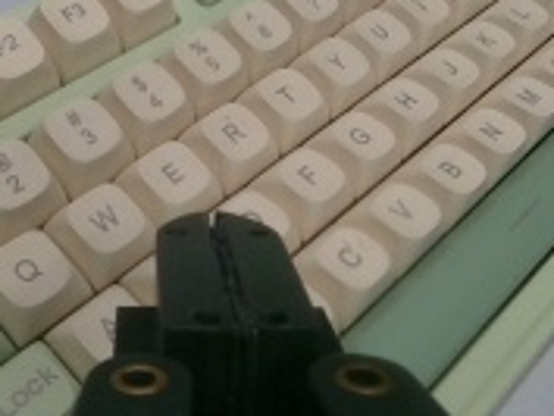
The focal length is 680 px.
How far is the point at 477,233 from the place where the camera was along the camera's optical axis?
158 millimetres

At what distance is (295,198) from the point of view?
0.149 m

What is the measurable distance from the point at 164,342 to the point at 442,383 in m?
0.081

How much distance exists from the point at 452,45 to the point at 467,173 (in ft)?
0.150

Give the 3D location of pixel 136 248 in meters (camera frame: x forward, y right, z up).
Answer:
(0.133, -0.028, -0.008)

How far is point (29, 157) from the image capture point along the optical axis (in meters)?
0.131

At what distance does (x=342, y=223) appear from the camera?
5.98 inches

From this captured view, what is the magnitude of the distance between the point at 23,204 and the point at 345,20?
10.6 cm

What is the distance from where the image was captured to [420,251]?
15.3 cm

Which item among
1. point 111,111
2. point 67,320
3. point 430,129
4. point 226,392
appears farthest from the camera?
point 430,129

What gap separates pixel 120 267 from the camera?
0.130 m

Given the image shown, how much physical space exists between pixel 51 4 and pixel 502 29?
0.401 ft

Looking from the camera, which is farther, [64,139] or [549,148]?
[549,148]

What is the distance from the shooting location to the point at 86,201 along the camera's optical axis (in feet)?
0.435

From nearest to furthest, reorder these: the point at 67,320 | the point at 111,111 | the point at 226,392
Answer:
the point at 226,392
the point at 67,320
the point at 111,111

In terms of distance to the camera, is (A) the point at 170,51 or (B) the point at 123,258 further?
(A) the point at 170,51

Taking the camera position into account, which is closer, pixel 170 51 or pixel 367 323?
pixel 367 323

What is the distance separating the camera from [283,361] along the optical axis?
0.076m

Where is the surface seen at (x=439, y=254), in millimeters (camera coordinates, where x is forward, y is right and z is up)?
(154, 34, -10)

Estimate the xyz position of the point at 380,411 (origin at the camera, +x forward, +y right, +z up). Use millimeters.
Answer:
(66, 9, -19)

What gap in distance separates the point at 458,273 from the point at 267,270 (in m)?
0.076

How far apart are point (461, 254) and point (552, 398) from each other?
46 mm

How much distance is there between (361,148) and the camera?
0.161 m
